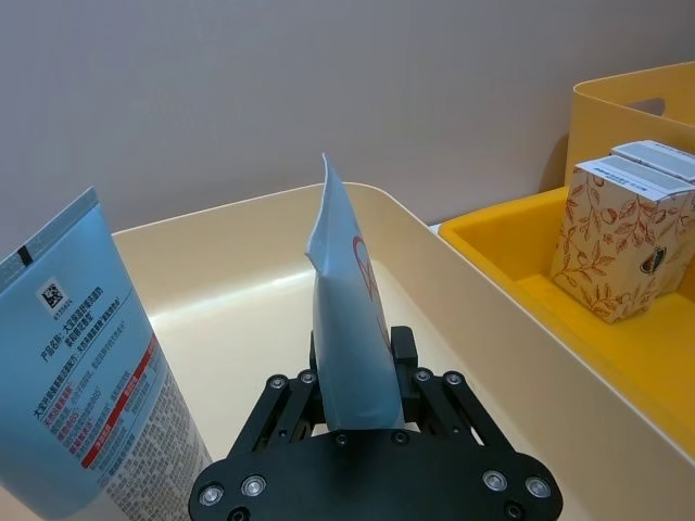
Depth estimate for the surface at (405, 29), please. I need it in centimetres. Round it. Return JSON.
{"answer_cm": 33}
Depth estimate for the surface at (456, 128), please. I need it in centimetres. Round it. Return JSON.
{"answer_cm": 40}
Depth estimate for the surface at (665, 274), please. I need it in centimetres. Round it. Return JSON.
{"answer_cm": 29}
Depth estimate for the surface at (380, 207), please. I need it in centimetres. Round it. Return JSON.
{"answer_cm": 34}
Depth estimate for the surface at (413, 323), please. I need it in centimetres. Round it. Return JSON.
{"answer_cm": 32}
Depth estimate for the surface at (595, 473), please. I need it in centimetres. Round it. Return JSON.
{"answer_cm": 19}
